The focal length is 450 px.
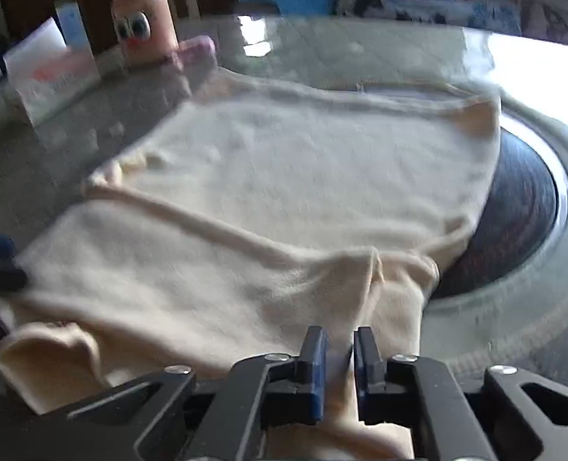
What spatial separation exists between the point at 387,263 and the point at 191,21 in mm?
698

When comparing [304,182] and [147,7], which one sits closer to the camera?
[304,182]

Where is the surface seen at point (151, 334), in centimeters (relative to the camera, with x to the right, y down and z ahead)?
(-5.8, 4.4, 18.6)

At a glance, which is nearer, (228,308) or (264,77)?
(228,308)

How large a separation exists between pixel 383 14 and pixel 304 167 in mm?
1458

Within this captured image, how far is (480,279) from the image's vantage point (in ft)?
0.726

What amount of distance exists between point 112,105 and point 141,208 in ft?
0.894

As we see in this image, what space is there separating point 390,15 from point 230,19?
3.368 ft

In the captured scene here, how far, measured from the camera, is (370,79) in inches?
16.69

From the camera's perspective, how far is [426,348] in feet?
0.631

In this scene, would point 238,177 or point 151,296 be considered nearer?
point 151,296

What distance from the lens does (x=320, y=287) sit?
191 millimetres

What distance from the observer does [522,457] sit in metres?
0.058

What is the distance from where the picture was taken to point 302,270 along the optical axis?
0.746 ft

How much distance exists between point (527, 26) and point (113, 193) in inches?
64.51

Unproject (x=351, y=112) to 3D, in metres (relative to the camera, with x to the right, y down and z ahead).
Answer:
(0.057, -0.102, 0.376)

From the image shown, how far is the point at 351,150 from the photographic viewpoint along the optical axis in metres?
0.330

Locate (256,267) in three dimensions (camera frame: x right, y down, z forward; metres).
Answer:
(-0.014, 0.020, 0.239)

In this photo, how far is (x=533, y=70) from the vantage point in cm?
40.0

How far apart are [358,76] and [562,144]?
21.8 centimetres

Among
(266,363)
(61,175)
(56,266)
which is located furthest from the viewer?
(61,175)

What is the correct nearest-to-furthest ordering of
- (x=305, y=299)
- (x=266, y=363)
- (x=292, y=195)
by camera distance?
(x=266, y=363) → (x=305, y=299) → (x=292, y=195)

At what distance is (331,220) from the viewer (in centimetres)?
27.3
